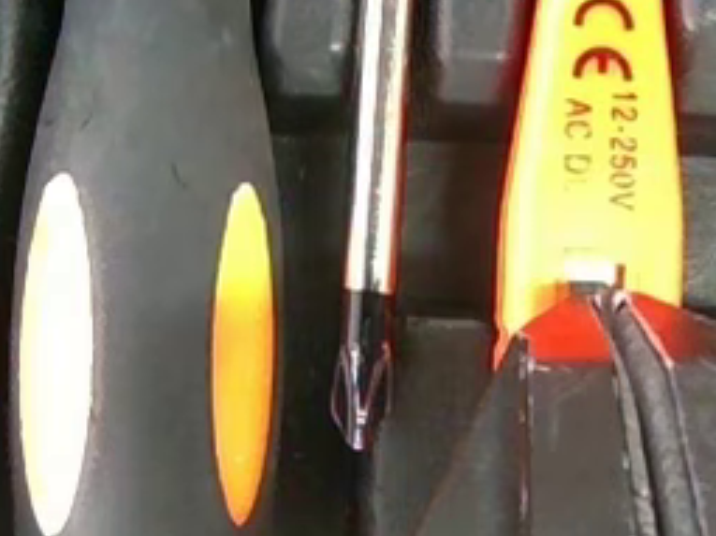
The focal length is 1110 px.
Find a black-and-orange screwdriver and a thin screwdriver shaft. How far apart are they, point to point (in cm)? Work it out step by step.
Black-and-orange screwdriver: at (141, 326), depth ≈ 9.2 cm
Thin screwdriver shaft: at (374, 133), depth ≈ 10.3 cm
Offset in the image plane ≈ 2.5 cm
Depth offset = 10.3 - 9.2 = 1.1 cm
Total distance = sqrt(offset in the image plane^2 + depth offset^2) = sqrt(2.5^2 + 1.1^2) = 2.7 cm
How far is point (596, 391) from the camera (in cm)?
7.6
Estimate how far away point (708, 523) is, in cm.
6.3
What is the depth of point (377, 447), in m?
0.106
